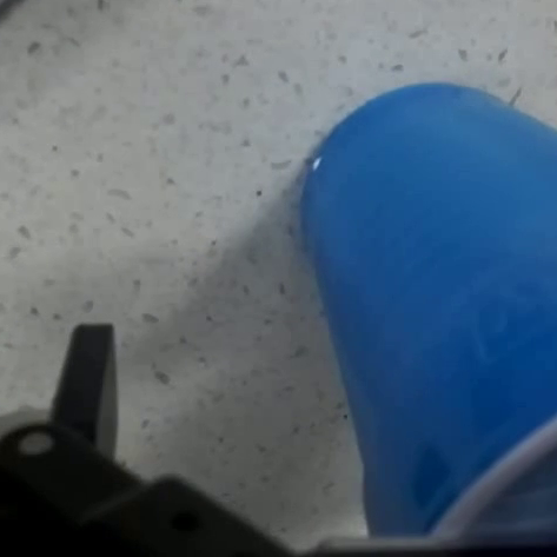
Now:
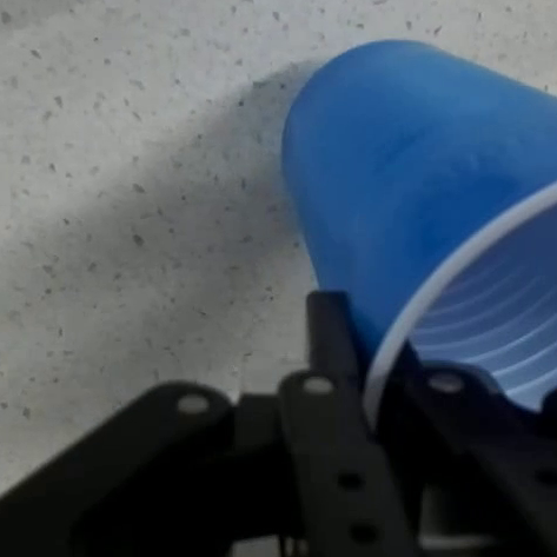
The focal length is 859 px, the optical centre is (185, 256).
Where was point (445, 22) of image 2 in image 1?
[512, 42]
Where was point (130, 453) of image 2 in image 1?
on the gripper
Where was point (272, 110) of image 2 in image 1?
[300, 191]
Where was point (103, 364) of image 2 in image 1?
hidden
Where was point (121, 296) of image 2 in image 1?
[155, 444]
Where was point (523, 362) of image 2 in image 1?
out of view
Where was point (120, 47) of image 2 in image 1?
[88, 153]
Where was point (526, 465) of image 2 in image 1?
on the gripper
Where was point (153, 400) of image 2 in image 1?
on the gripper
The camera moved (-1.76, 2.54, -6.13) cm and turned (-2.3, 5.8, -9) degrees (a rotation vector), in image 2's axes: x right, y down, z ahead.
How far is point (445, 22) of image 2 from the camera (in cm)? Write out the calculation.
Same point in image 1: (512, 42)
Lens distortion: small
With the camera's turn undone = (512, 42) rotated by (2.3, -5.8, 9) degrees = (450, 59)
Shift in y = 59 − 22 = 37 px
Pixels from centre = 59 − 256 = -197 px
Depth = (focal length × move down − pixels from centre × move ahead) / shift = (859 × 2.54 − (-197) × (-6.13)) / 37 = (2181.86 − 1207.61) / 37 = 974.25 / 37 = 26.3 cm
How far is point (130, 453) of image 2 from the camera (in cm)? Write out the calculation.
Same point in image 1: it moves with the camera, so can't triangulate
Estimated depth ≈ 10.8 cm
